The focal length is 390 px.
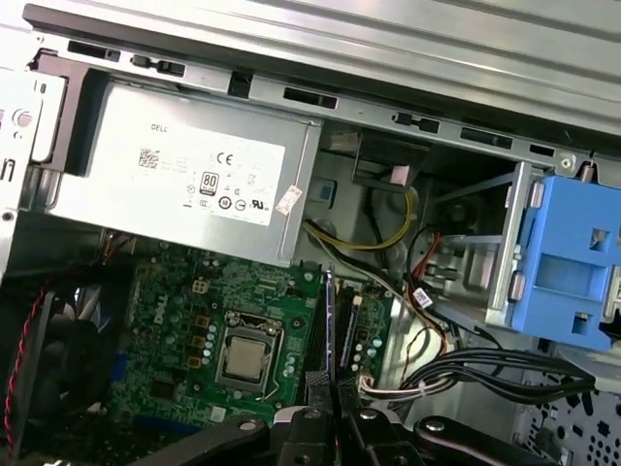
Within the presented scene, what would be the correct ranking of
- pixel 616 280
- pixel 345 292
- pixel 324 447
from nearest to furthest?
pixel 324 447
pixel 616 280
pixel 345 292

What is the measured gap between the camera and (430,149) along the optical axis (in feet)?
0.712

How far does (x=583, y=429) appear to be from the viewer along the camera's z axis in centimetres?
29.2

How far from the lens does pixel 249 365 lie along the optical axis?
1.094 feet

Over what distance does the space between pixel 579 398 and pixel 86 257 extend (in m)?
0.387

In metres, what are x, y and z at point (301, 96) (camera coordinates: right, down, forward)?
(-0.004, -0.071, 0.195)

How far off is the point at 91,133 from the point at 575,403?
0.390m

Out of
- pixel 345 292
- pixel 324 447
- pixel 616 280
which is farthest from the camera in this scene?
pixel 345 292

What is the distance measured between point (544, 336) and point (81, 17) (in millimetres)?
275

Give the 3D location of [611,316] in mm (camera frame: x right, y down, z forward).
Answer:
(150, 40, 189)

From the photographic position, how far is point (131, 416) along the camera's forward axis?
1.101ft

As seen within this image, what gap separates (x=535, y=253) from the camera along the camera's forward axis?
19.0 cm

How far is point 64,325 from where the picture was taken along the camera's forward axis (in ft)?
0.751

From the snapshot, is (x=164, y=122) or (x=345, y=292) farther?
(x=345, y=292)

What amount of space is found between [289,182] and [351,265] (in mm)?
157

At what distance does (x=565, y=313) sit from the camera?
0.187 metres

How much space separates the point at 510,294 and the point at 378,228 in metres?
0.164

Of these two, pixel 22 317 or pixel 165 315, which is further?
pixel 165 315

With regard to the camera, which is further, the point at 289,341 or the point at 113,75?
the point at 289,341

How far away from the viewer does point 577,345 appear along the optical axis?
18.6cm

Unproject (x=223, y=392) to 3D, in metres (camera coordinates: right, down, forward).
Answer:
(-0.075, 0.137, 0.337)

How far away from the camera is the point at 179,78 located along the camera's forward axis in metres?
0.192
